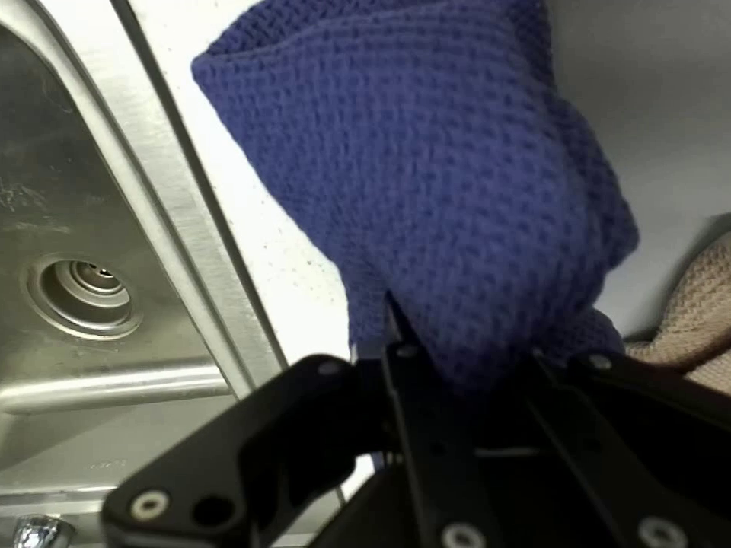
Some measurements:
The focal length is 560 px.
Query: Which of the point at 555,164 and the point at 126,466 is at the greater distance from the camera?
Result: the point at 126,466
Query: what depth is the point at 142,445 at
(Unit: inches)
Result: 22 in
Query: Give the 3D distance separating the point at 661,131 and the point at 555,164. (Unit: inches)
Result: 7 in
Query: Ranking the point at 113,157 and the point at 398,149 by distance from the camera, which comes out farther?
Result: the point at 113,157
